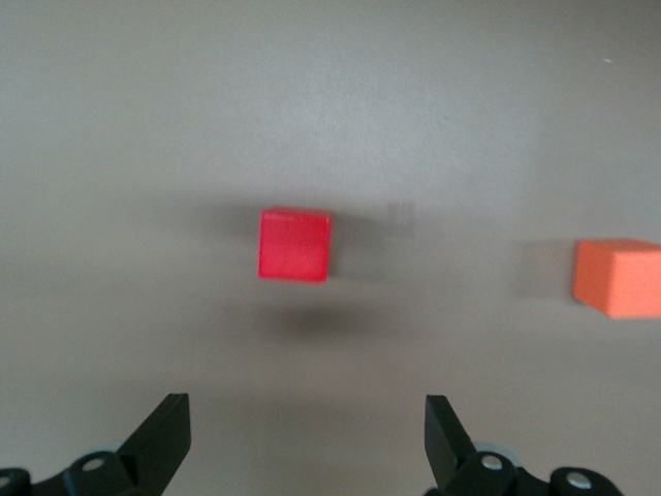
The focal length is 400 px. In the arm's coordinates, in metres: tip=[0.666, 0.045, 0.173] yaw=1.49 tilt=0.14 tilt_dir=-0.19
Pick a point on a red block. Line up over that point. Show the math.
Red block: at (296, 247)
Where the gripper would land: (324, 278)
Gap right in the image ~ -0.018 m
Gap up in the image ~ 0.037 m
Image right, in the arm's axes = (cos(yaw), sin(yaw)) = (cos(1.49), sin(1.49)) = (0.081, 0.997)
Image up, in the arm's axes = (-sin(yaw), cos(yaw)) = (-0.997, 0.081)
Move = gap right * image right + gap up * image up = -0.018 * (0.081, 0.997) + 0.037 * (-0.997, 0.081) = (-0.038, -0.015) m
Target = tip + move = (0.666, 0.045) + (-0.038, -0.015) = (0.628, 0.030) m
Distance to move = sqrt((-0.038)**2 + (-0.015)**2) = 0.041 m
Already lined up (within 0.02 m)? 0.041 >= 0.02, so no
